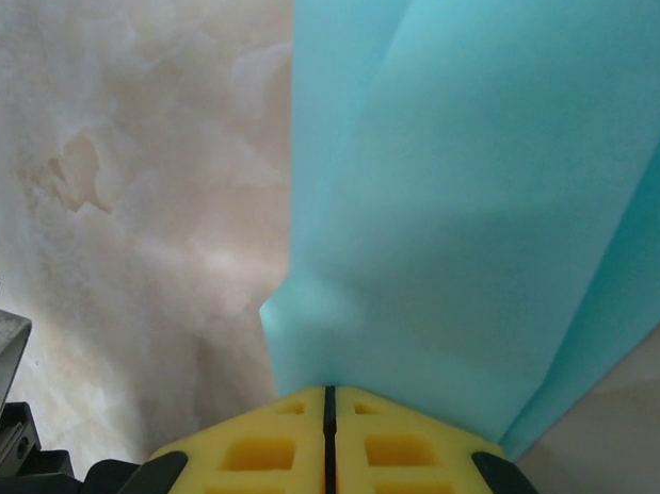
### When you look at this photo, can you tell me which of the two, the surface at <294, 173> or the surface at <27, 187>, is positioned farther away from the camera that took it? Return JSON.
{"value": "surface at <27, 187>"}

### Is the surface at <455, 408> further away from the camera than the surface at <225, 359>? Return JSON.
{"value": false}

### Guess how far the surface at <338, 459> is from the lens. [millimeters] Return JSON.
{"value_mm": 63}

### In three-dimensional space, how far apart are the surface at <256, 416> and the surface at <27, 187>? [millimeters] Return JSON.
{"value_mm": 169}

### what is distance of the surface at <256, 416> to the camera
[millimeters] Return JSON.
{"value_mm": 76}

### How far does the surface at <460, 213> lie from the point of view of this shot? [millimeters] Return JSON.
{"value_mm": 69}

